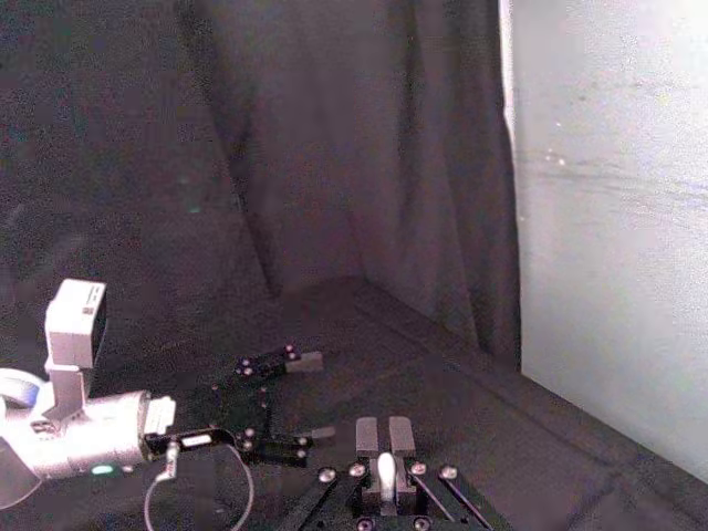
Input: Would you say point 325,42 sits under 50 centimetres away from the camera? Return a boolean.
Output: False
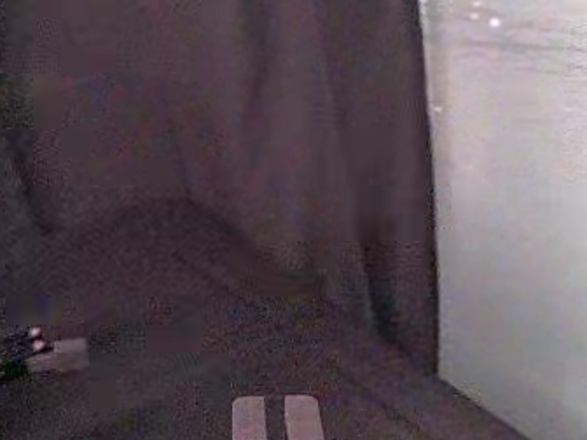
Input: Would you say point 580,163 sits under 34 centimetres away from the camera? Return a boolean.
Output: False
